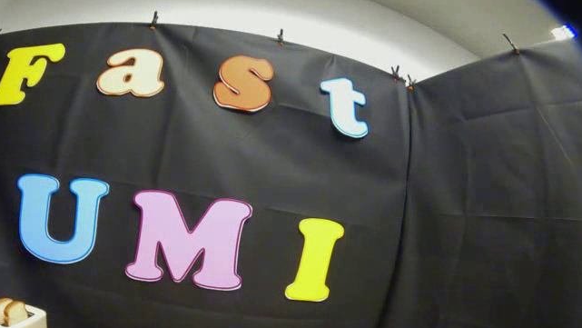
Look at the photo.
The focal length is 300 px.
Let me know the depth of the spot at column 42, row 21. Approx. 797 millimeters.
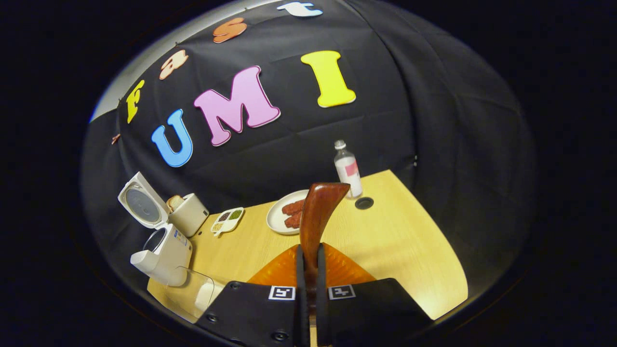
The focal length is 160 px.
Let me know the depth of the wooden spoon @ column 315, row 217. Approx. 105 millimeters.
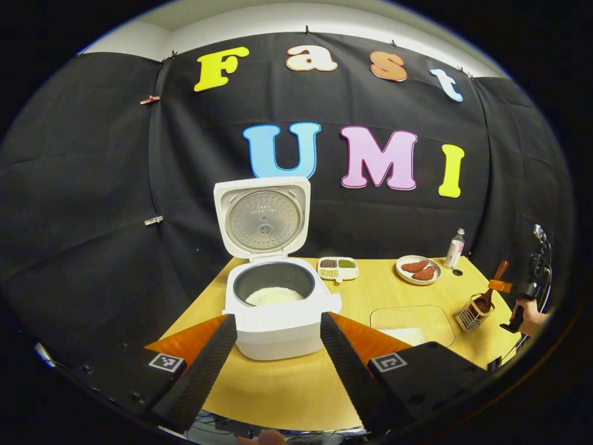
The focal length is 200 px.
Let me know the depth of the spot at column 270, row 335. Approx. 279 millimeters.
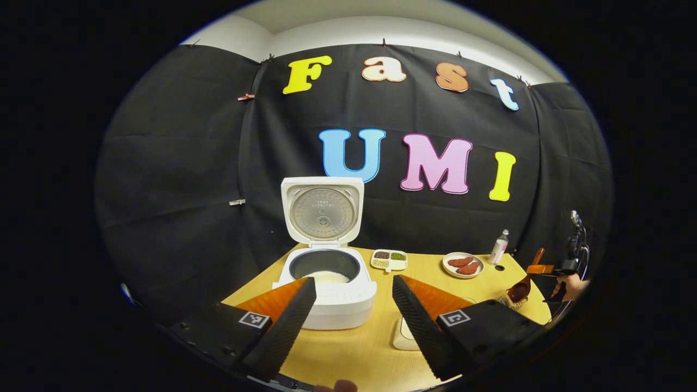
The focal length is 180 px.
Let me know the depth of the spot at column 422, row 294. Approx. 100 millimeters.
